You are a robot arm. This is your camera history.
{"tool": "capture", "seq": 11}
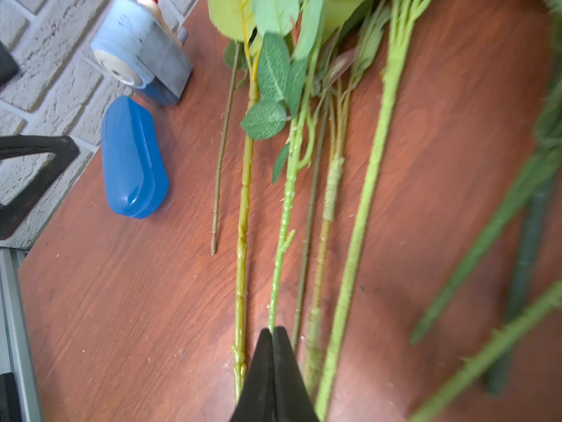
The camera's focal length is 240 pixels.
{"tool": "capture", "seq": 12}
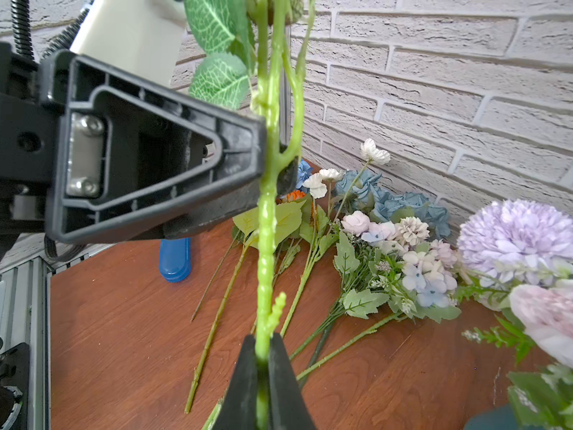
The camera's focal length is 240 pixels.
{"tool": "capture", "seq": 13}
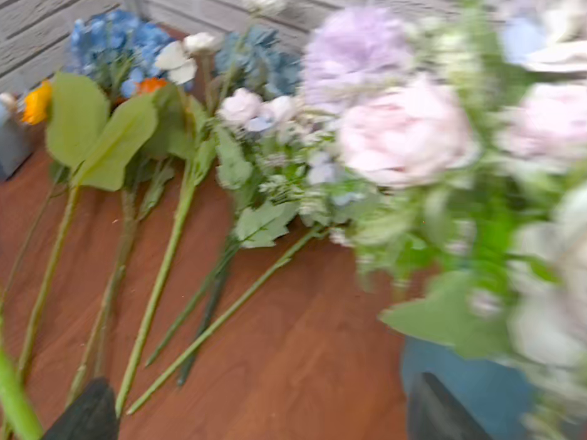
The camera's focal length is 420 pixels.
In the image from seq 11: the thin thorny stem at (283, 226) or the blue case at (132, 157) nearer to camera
thin thorny stem
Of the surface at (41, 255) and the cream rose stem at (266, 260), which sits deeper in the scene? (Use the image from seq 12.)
surface at (41, 255)
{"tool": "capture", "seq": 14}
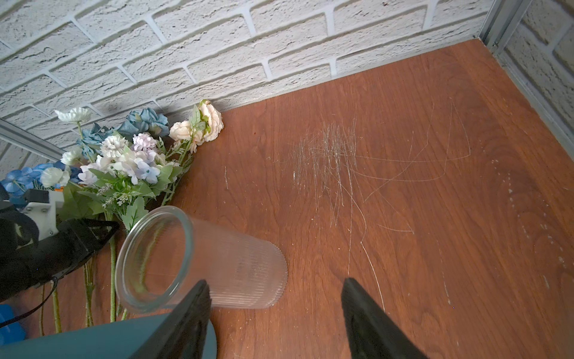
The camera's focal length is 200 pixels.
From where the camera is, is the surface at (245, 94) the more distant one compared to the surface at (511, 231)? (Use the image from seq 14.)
yes
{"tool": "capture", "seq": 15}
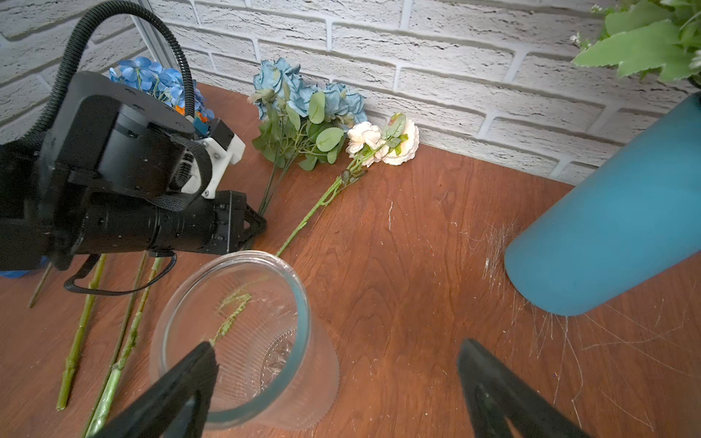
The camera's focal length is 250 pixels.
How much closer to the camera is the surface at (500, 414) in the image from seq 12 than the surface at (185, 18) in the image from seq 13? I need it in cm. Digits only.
44.3
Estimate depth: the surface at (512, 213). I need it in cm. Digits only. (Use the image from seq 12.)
17.4
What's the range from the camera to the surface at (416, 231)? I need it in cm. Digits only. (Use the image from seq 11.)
15.1
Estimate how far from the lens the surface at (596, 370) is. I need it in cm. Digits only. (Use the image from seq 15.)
26.2
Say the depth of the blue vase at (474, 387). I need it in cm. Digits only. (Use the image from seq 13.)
29.6
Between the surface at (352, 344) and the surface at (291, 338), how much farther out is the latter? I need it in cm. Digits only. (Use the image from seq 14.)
17.1
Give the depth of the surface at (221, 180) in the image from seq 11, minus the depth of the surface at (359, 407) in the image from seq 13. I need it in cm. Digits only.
-15.4
